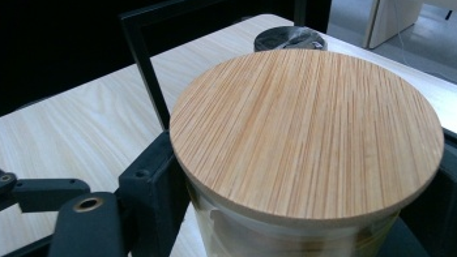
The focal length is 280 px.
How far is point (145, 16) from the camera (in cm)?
22.4
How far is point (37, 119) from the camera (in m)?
0.344
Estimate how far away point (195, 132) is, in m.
0.067
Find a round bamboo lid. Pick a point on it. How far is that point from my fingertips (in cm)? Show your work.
Where the fingertips would meet: at (285, 145), depth ≈ 11.2 cm
Round bamboo lid: at (307, 132), depth ≈ 6.5 cm
Forward = object depth − fingertip depth = 6.5 − 11.2 = -4.7 cm
Right of the fingertips ≈ 0.1 cm
Down from the fingertips ≈ -0.6 cm
Distance = √(forward² + right² + down²) = √((-4.7)² + 0.1² + (-0.6)²) = 4.7 cm
